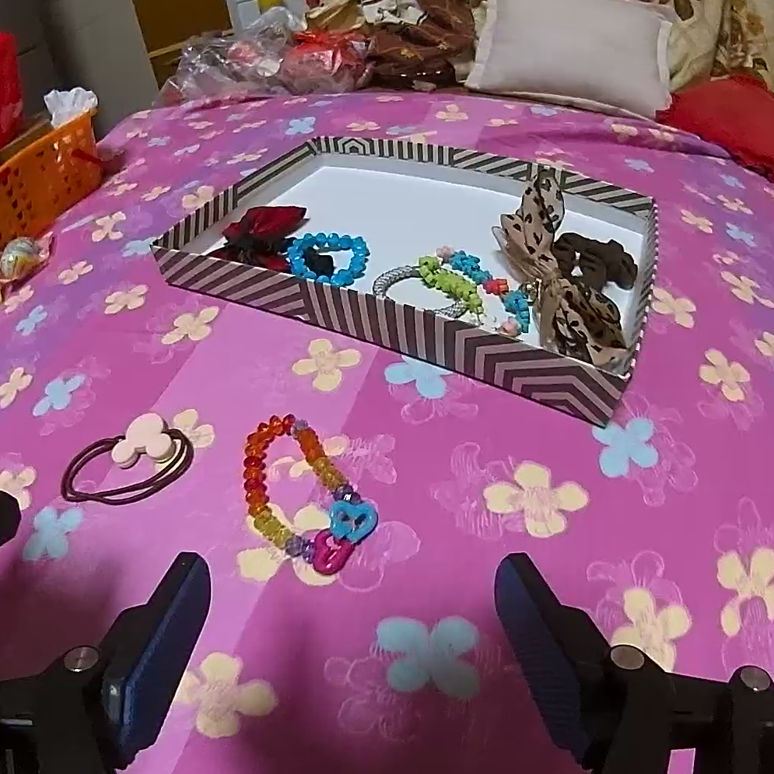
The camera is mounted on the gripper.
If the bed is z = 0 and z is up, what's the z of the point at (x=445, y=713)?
around 0 mm
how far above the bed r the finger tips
around 62 mm
